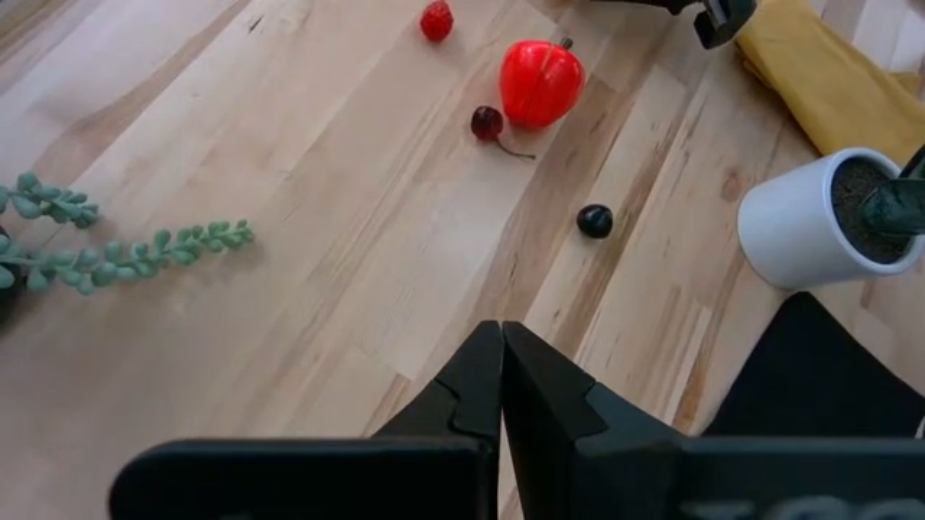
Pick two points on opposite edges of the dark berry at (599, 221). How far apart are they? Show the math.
True size: about 2.6 cm
Endpoints: (575, 221), (613, 221)
Size in the image = 613 - 575 = 38 px
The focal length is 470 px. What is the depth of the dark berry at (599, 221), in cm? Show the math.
Depth = focal length * true size / size in the image = 470 * 2.6 / 38 = 32.2 cm
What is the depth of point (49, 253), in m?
0.247
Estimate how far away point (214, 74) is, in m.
0.291
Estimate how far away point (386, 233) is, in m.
0.302
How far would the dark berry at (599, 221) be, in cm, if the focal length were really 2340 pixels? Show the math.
Depth = focal length * true size / size in the image = 2340 * 2.6 / 38 = 160.1 cm
